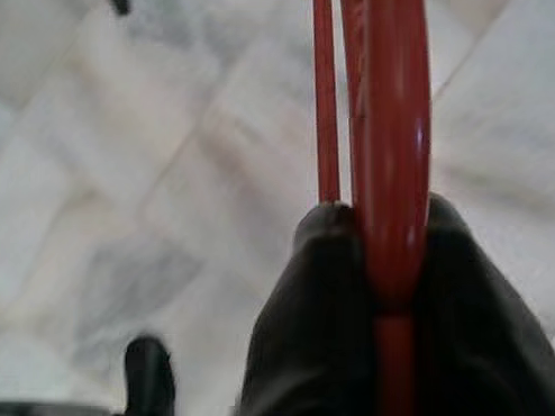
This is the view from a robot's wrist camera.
Does the camera see the spot at pixel <239, 285> at a greater distance than the spot at pixel <126, 362>?
Answer: Yes
Does the camera see the spot at pixel <416, 338> at a greater distance than the spot at pixel <216, 97>?
Answer: No
Does the camera see the spot at pixel <46, 155> at a greater distance than the spot at pixel <421, 53>?
Answer: Yes
I'd like the distance from the camera to the spot at pixel <519, 111>.
Answer: 638 mm
Estimate the distance that separates the spot at pixel <519, 111> and the spot at pixel <416, 338>.
Answer: 684 mm
Please estimate how far the spot at pixel <216, 97> lies from the spot at pixel <239, 285>.
Answer: 293 mm
